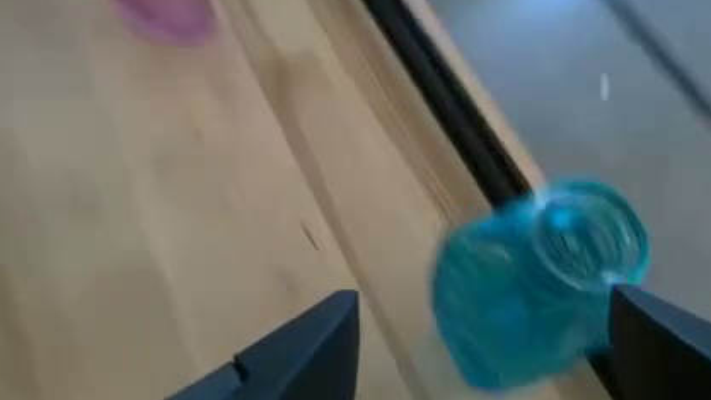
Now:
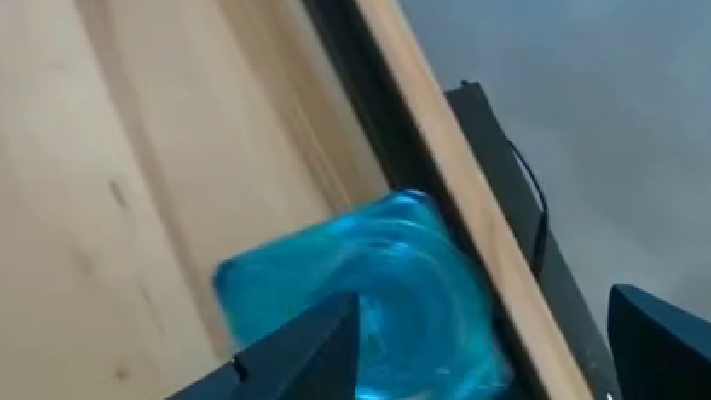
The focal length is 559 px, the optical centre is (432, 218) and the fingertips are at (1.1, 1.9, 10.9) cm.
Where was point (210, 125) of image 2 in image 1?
[369, 183]
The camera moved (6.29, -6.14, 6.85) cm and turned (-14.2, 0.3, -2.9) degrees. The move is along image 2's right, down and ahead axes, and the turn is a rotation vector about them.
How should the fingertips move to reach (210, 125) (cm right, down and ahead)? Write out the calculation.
In image 1: (369, 183)
Lens distortion: small
With the camera's turn undone = (369, 183) rotated by (14.2, -0.3, 2.9) degrees = (368, 35)
Disparity in x = 368 − 210 = 158 px
Pixels from centre = 368 − 432 = -64 px
Depth = (focal length × move right − pixels from centre × move ahead) / disparity = (559 × 6.29 − (-64) × 6.85) / 158 = (3516.11 − (-438.4)) / 158 = 3954.51 / 158 = 25.0 cm
Right of the camera = (x − centre x) × depth / focal length = (210 − 432) × 25.0 / 559 = -9.9 cm
Down from the camera = (y − centre y) × depth / focal length = (125 − 218) × 25.0 / 559 = -4.2 cm
Offset = (right, down, depth) − fingertips = (-9.9, -4.2, 25.0) − (1.1, 1.9, 10.9) = (-11.0, -6.1, 14.1) cm
Would closing now pinch that exact spot? no
